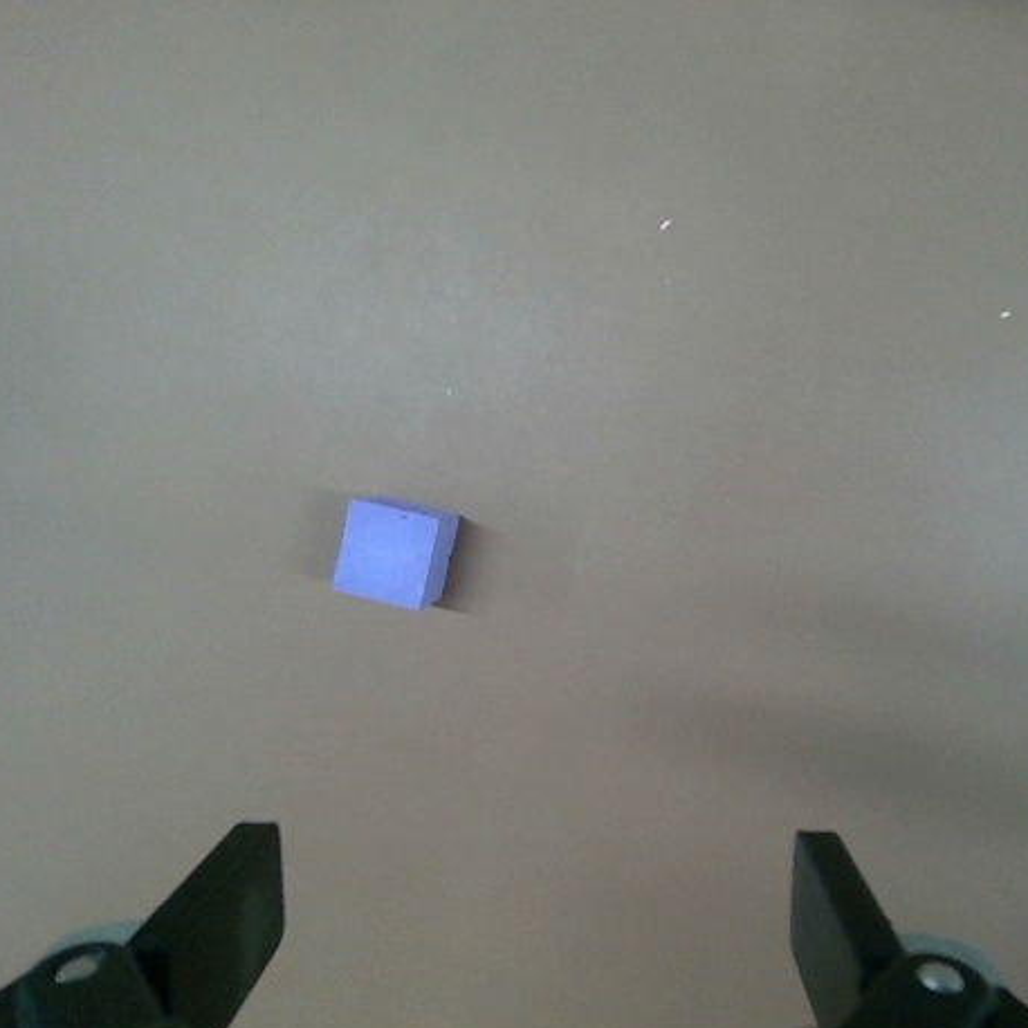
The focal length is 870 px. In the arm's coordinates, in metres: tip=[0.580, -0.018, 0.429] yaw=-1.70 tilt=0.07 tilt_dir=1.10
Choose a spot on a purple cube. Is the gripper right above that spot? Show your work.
Purple cube: pixel (398, 544)
Where the gripper would land: (623, 598)
Offset right in the picture ≈ -0.137 m
Offset up in the picture ≈ 0.043 m
Picture right, in the arm's axes = (cos(yaw), sin(yaw)) = (cos(-1.70), sin(-1.70)) = (-0.129, -0.992)
Picture up, in the arm's axes = (-sin(yaw), cos(yaw)) = (0.992, -0.129)
Move = offset right × picture right + offset up × picture up = -0.137 × (-0.129, -0.992) + 0.043 × (0.992, -0.129) = (0.060, 0.130) m
New position = tip + move = (0.580, -0.018) + (0.060, 0.130) = (0.640, 0.112) m
Distance to move = √(0.060² + 0.130²) = 0.143 m
Lined up (within 0.02 m)? 0.143 ≥ 0.02, so no
